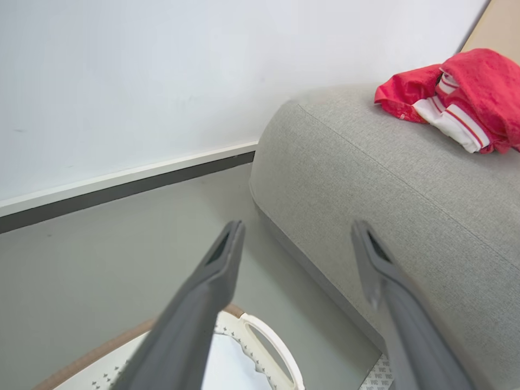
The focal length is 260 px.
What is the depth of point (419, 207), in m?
0.34
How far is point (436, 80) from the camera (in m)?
0.42
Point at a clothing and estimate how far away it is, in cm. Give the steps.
Position in the image: (472, 95)
Endpoints: (459, 142), (501, 55)
Span in the image = √((501 − 459)² + (142 − 55)²) = 97 px
True span ≈ 12.6 cm
Distance from the camera = focal length × true span ÷ span in the image = 260 × 12.6 ÷ 97 = 33.8 cm
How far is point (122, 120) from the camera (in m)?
0.50
